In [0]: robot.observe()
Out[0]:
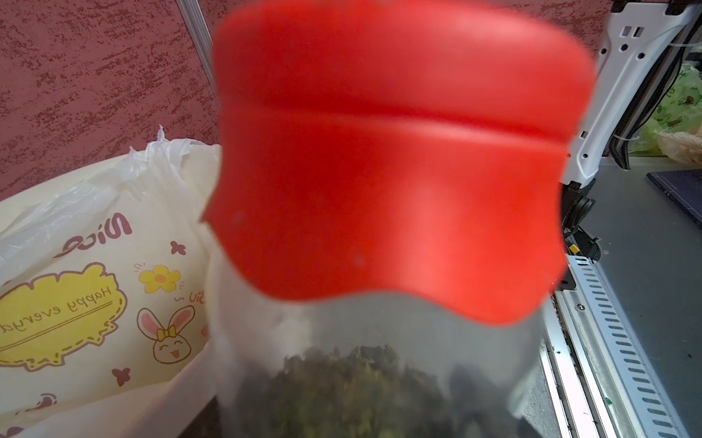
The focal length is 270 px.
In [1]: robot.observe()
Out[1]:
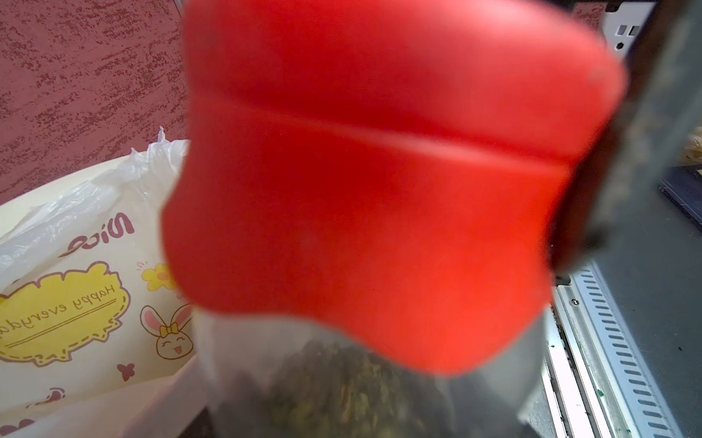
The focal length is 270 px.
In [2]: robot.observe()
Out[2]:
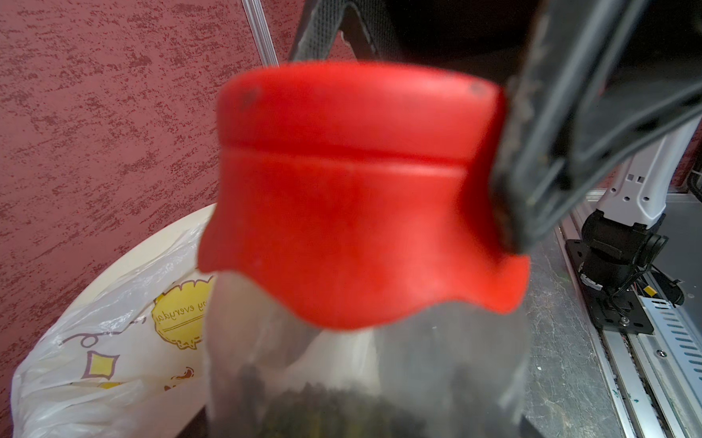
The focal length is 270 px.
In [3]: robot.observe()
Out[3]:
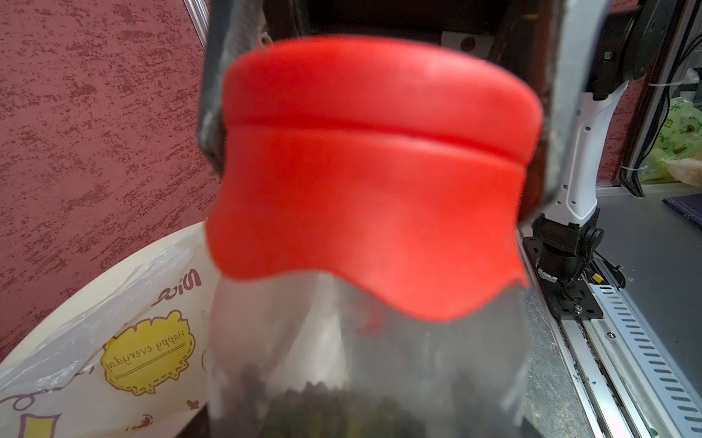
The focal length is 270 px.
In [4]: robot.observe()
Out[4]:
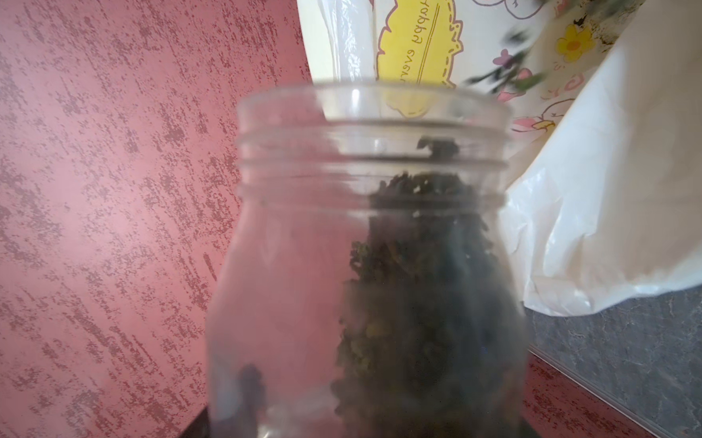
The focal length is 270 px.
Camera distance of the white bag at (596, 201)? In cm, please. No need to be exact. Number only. 11
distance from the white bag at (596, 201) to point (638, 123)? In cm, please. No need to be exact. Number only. 4
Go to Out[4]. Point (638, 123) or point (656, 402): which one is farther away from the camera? point (656, 402)
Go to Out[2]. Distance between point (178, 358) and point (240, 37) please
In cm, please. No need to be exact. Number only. 72
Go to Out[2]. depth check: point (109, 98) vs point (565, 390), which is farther point (109, 98)
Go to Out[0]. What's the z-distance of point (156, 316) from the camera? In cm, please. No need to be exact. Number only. 30
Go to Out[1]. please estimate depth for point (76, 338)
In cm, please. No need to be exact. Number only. 23
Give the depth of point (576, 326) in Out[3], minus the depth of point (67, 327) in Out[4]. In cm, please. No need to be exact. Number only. 7
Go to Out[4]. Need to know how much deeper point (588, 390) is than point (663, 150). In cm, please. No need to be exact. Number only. 38
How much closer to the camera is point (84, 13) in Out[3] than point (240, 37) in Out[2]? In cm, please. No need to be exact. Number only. 23
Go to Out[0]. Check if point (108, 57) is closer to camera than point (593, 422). No.
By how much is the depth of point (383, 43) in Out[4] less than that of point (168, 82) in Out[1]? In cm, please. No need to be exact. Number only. 41
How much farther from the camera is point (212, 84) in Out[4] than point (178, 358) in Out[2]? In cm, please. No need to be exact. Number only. 13
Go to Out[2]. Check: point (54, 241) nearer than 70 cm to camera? Yes.
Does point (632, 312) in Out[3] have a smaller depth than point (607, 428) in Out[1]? No.
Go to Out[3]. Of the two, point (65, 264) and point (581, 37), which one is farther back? point (65, 264)
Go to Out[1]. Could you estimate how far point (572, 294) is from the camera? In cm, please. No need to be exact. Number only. 43
